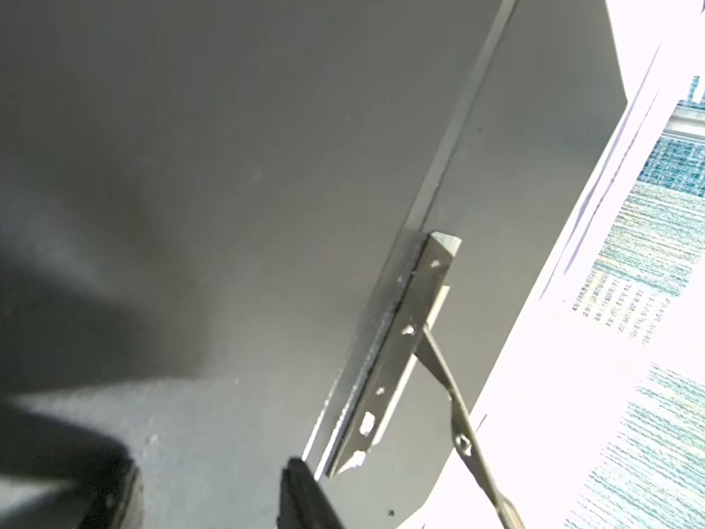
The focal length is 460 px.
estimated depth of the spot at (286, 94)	8.2 centimeters
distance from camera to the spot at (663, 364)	75.0 centimeters
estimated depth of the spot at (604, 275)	78.3 centimeters
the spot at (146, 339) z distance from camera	7.8 centimeters
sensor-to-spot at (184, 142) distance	6.7 centimeters
